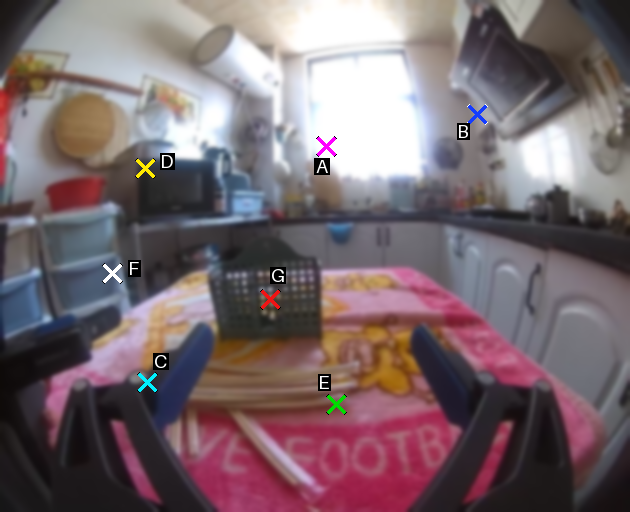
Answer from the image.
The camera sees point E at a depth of 22.2 cm.
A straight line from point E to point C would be 21.4 cm long.
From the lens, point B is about 150.0 cm away.
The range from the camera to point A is 226.2 cm.
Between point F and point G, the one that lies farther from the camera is point F.
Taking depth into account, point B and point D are 249.0 cm apart.
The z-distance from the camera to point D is 77.1 cm.
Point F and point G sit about 77.0 cm from each other.
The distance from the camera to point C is 6.0 cm.
